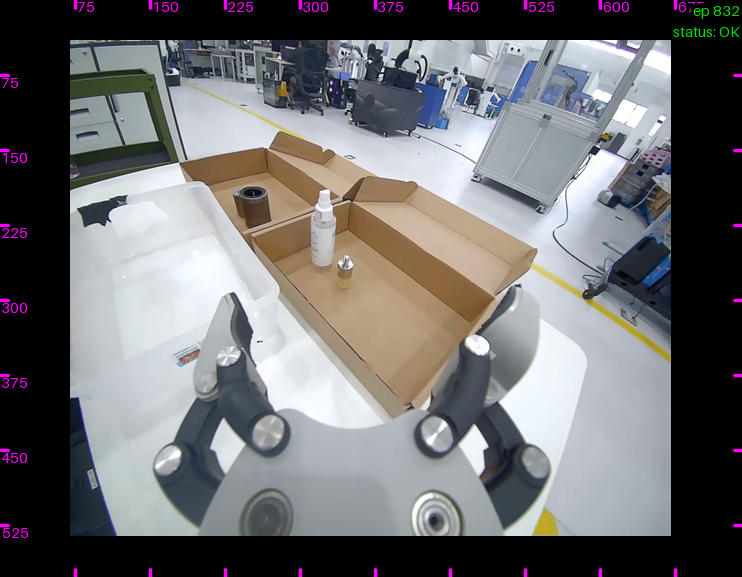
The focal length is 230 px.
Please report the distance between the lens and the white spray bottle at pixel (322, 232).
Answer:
Estimated at 353 millimeters.
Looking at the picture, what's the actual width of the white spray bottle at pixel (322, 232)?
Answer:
Roughly 38 millimeters.
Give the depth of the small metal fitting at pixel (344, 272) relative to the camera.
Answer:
I'd estimate 359 millimeters.
